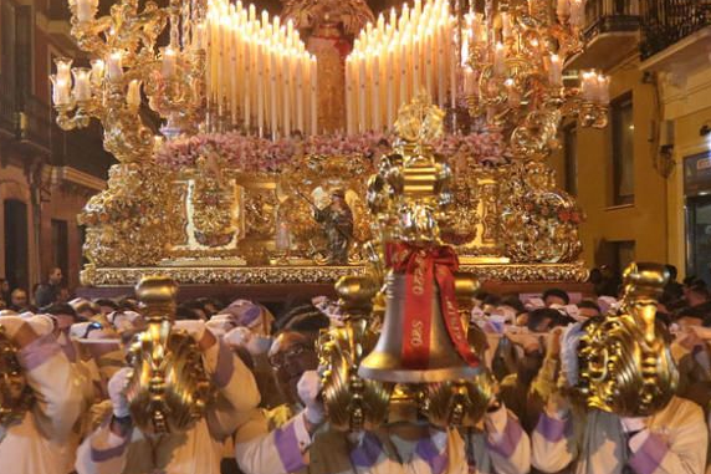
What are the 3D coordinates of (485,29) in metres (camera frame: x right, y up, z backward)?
(1.08, 1.73, -8.21)

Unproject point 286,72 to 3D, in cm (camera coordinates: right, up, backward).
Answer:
(-61, 146, -877)

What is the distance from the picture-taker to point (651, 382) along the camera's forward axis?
3.00 m

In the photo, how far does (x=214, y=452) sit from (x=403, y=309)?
4.12 feet

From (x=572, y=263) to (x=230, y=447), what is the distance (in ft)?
15.2

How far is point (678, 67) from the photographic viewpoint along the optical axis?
45.4ft

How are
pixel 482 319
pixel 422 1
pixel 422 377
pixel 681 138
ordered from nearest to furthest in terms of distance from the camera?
pixel 422 377 < pixel 482 319 < pixel 422 1 < pixel 681 138

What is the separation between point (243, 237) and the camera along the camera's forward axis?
26.4 ft

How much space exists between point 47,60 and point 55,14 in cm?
102

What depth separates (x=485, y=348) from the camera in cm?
349

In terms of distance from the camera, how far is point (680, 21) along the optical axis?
13097 mm

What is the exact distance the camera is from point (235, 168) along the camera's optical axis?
26.5ft

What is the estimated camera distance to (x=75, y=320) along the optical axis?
17.2 ft

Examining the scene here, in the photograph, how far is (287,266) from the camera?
25.8 ft

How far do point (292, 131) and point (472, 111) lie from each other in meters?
1.66

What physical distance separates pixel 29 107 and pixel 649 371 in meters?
18.0

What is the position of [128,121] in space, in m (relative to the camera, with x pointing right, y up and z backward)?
(-1.79, 0.91, -7.80)

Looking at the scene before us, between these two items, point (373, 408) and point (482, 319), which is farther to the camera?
point (482, 319)

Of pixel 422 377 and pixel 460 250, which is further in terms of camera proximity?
pixel 460 250

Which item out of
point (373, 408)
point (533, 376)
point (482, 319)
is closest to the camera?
point (373, 408)

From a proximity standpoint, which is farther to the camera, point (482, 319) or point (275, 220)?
point (275, 220)

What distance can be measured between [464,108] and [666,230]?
22.9 ft

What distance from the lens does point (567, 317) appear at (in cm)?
502
